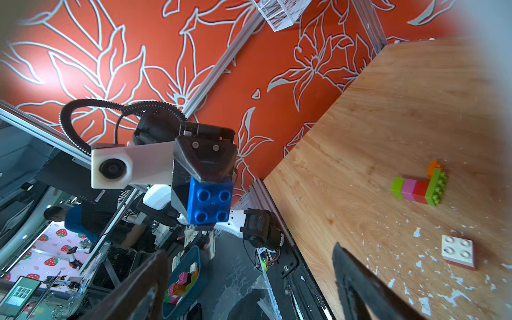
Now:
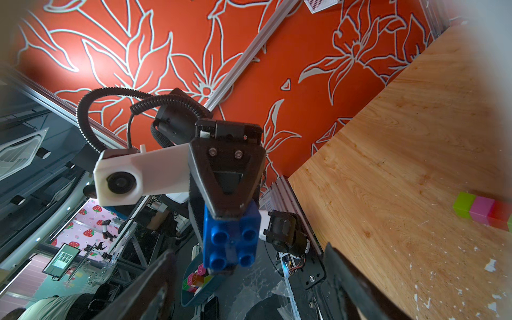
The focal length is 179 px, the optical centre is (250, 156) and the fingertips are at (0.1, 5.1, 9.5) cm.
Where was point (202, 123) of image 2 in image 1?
[186, 124]
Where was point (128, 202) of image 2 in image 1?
[118, 186]
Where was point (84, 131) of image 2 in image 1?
[69, 133]
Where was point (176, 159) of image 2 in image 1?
[163, 151]
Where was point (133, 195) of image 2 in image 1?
[123, 180]
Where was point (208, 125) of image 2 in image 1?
[190, 126]
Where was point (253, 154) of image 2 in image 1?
[227, 147]
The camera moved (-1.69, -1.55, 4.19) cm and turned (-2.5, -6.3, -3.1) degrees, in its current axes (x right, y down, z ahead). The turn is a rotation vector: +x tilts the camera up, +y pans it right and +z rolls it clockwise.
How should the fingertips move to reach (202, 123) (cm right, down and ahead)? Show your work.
In image 1: (186, 124)
Lens distortion: small
Corrected for the turn = (186, 124) rotated by (2.5, 6.3, 3.1) degrees = (209, 114)
Parallax in y = 114 - 123 = -9 px, too small to triangulate
Depth by eye ≈ 16.2 cm
Right of the camera ≈ -4.3 cm
Down from the camera ≈ -2.8 cm
From the fingertips = (right, down, depth) - fingertips = (-4.3, -2.8, 16.2) - (0.1, 5.1, 9.5) = (-4.4, -7.9, 6.7) cm
If I closed now, would that point be between the fingertips? no
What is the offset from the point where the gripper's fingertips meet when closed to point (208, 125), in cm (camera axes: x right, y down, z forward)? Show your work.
In image 1: (190, 126)
Lens distortion: small
Corrected for the turn = (190, 126) rotated by (2.5, 6.3, 3.1) degrees = (213, 116)
Parallax in y = 116 - 125 = -9 px, too small to triangulate
Depth by eye ≈ 16.3 cm
Right of the camera ≈ -3.8 cm
Down from the camera ≈ -2.6 cm
From the fingertips = (right, down, depth) - fingertips = (-3.8, -2.6, 16.3) - (0.1, 5.1, 9.5) = (-3.9, -7.7, 6.8) cm
If I closed now, would that point be between the fingertips? no
